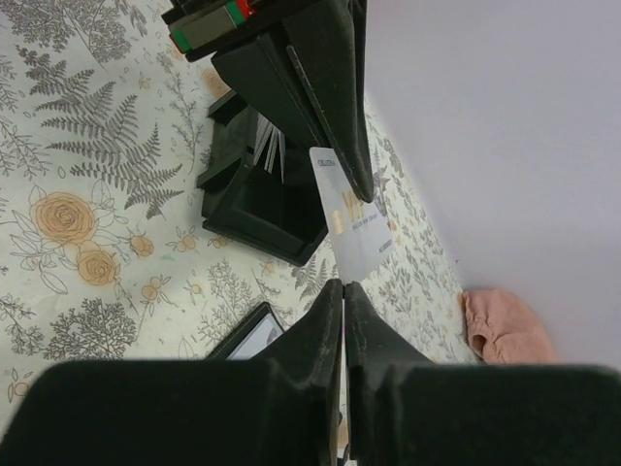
1. Which of the two, the point at column 180, row 237 or the point at column 360, row 218, is further from the camera?
point at column 180, row 237
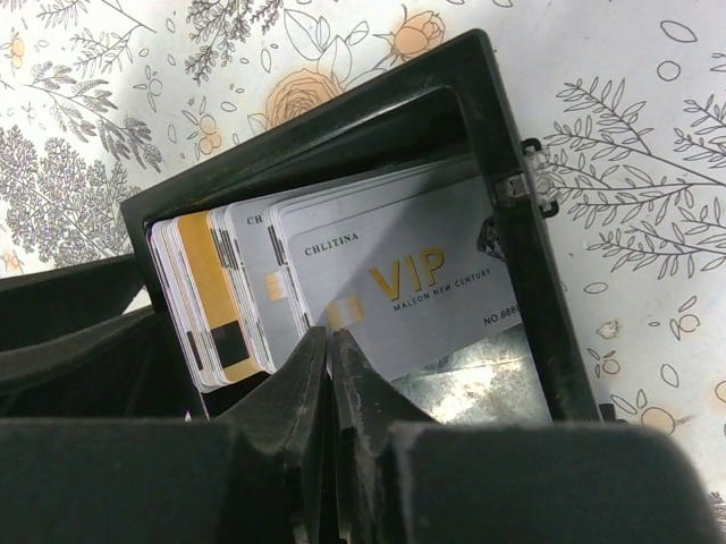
2. Which of the two, the point at column 530, row 449 or the point at column 714, row 266, is further from the camera?
point at column 714, row 266
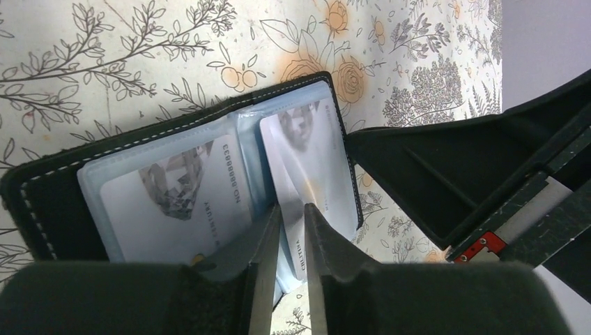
3. Which of the two, the point at column 135, row 121 or the point at column 253, row 188, is further from the camera?
point at column 253, row 188
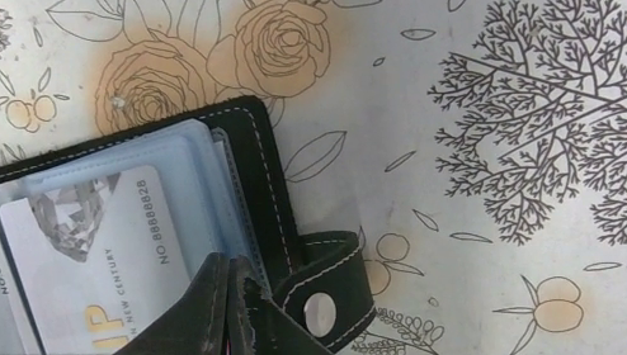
4. Which of the two, the point at column 15, row 22 or the point at column 531, row 45, is further from the camera?
point at column 15, row 22
